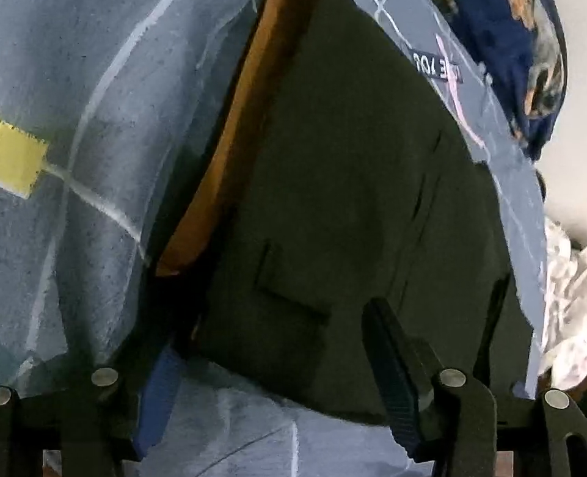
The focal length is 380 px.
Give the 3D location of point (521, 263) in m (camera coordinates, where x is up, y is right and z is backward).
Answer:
(-0.047, 0.367, -0.527)

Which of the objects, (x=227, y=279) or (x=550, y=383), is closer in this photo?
(x=227, y=279)

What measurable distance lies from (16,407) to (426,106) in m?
0.21

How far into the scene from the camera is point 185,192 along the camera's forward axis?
0.12 meters

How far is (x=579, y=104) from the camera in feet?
2.12

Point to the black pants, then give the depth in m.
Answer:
[349, 184], 0.142 m

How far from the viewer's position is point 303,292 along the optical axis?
125mm

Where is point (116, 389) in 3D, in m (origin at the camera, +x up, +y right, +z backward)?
(-0.034, -0.038, -0.071)

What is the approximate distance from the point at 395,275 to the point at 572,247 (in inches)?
57.49

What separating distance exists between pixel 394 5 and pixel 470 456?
0.33 metres

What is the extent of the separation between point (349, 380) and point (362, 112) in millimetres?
110

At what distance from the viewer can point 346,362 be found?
0.15m

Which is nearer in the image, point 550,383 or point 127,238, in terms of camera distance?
point 127,238

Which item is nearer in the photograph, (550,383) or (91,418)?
(91,418)

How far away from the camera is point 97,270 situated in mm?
94

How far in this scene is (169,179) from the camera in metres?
0.11

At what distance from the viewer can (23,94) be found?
0.08 m

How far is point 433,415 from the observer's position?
7.3 cm
